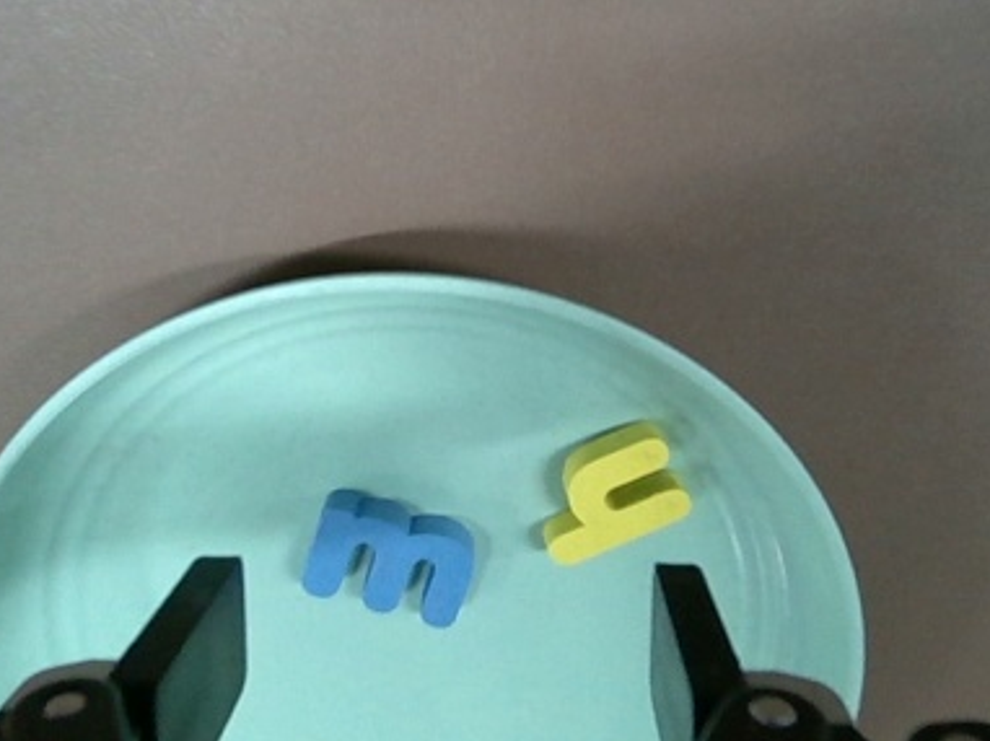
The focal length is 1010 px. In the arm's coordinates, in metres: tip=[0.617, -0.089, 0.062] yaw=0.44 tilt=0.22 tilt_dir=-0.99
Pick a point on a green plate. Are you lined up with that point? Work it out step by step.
Green plate: at (193, 431)
Going straight down, the gripper lands at: (455, 452)
Error right in the image ≈ -0.057 m
Error up in the image ≈ 0.007 m
Image right, in the arm's axes = (cos(yaw), sin(yaw)) = (cos(0.44), sin(0.44)) = (0.905, 0.426)
Image up, in the arm's axes = (-sin(yaw), cos(yaw)) = (-0.426, 0.905)
Move = error right × image right + error up × image up = -0.057 × (0.905, 0.426) + 0.007 × (-0.426, 0.905) = (-0.055, -0.018) m
Target = tip + move = (0.617, -0.089) + (-0.055, -0.018) = (0.562, -0.107) m
Length of the move = √((-0.055)² + (-0.018)²) = 0.058 m
Lined up (within 0.02 m)? 0.058 ≥ 0.02, so no
